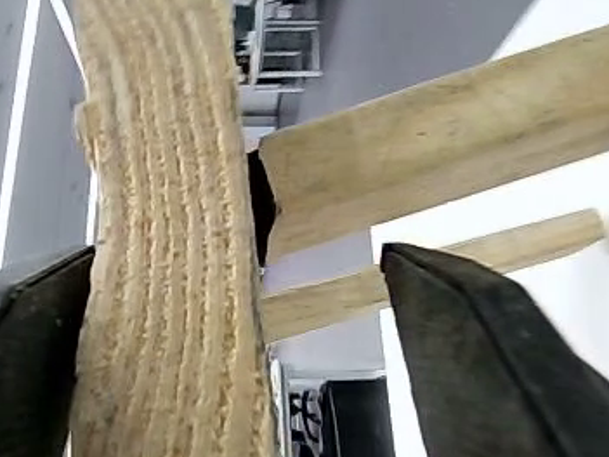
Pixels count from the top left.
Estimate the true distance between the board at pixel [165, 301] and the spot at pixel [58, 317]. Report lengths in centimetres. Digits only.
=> 1.7
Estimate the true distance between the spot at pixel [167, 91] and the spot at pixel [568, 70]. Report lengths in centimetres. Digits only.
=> 7.5
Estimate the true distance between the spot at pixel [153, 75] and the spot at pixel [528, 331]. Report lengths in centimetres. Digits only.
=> 7.4
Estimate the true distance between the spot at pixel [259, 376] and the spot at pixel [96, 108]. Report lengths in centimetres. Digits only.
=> 5.6
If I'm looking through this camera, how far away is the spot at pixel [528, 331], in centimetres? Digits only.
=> 6.8
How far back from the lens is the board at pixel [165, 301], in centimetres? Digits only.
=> 7.8
